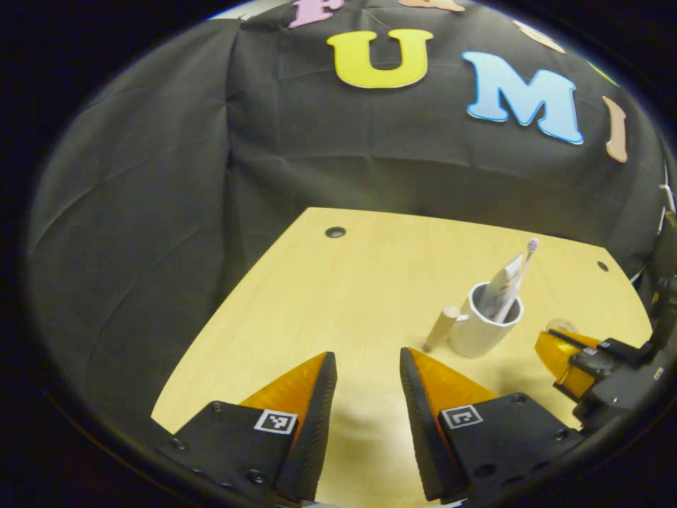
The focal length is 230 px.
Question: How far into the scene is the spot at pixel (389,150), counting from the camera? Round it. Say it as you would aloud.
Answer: sixty centimetres

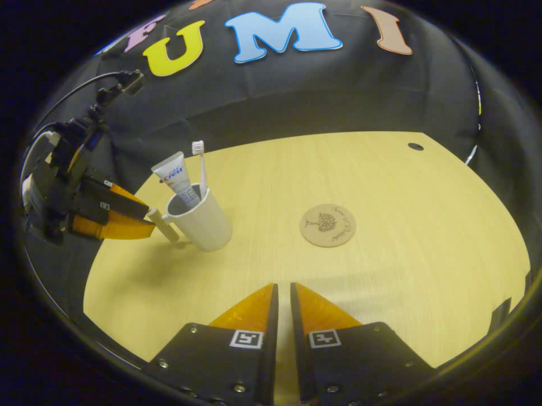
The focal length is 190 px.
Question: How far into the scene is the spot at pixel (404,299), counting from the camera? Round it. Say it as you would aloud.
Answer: fifteen centimetres

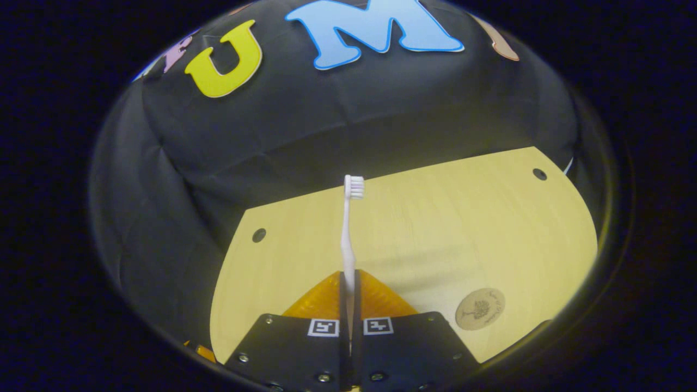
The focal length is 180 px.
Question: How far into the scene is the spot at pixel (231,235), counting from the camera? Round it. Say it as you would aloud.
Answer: seventy-six centimetres

